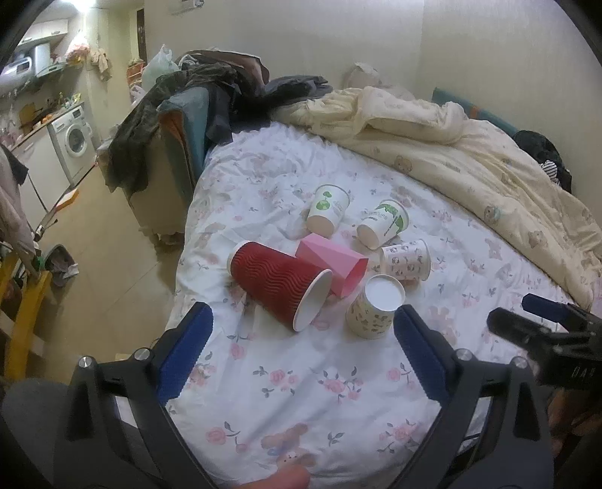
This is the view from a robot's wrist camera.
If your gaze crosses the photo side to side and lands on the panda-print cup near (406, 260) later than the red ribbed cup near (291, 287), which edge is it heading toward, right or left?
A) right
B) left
A) right
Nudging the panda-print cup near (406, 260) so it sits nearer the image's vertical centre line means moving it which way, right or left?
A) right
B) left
B) left
